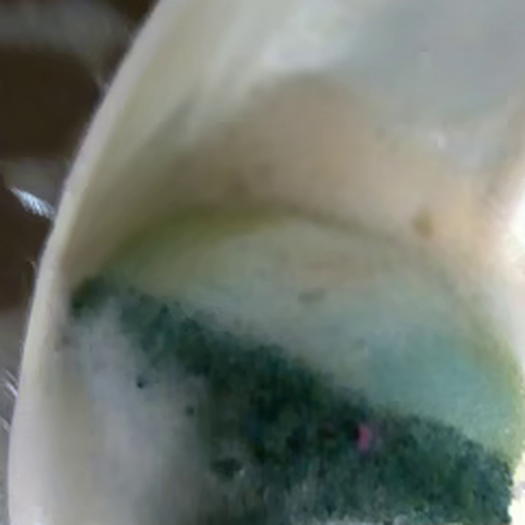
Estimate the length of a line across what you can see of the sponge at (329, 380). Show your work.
Physical size ≈ 4.8 cm
Edge pixels: (98, 434), (499, 341)
Apparent size = √((499 - 98)² + (434 - 341)²) = 412 px
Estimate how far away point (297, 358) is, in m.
0.074
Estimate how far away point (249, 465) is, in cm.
7.3
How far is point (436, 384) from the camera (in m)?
0.079
